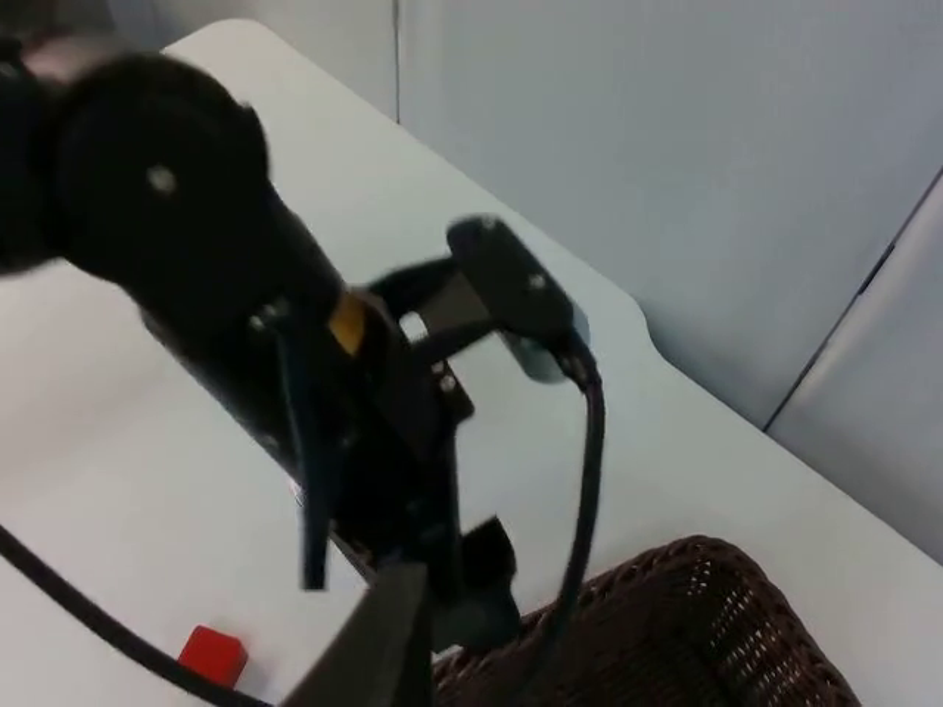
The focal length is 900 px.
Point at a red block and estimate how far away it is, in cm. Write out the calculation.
Location: (214, 654)
Edge pixels: (187, 641), (242, 669)
Apparent span = sqrt((242 - 187)^2 + (669 - 641)^2) = 62 px
True span ≈ 3.5 cm
Distance = focal length * true span / apparent span = 900 * 3.5 / 62 = 50.8 cm
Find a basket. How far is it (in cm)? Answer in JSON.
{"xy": [685, 625], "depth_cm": 55.8}
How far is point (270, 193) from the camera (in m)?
0.236
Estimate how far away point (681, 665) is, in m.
0.549
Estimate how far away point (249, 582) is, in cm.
56.9
